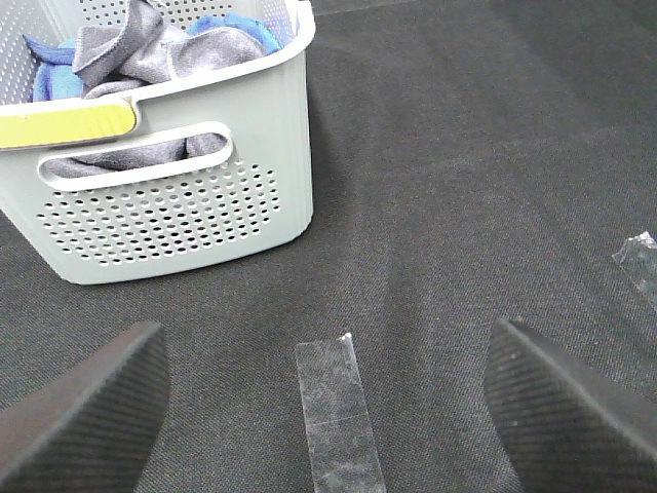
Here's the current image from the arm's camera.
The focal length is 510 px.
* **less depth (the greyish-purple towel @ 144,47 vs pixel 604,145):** the greyish-purple towel @ 144,47
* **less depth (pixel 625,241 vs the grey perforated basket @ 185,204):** the grey perforated basket @ 185,204
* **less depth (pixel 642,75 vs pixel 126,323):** pixel 126,323
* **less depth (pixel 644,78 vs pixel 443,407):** pixel 443,407
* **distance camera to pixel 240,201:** 38.8 cm
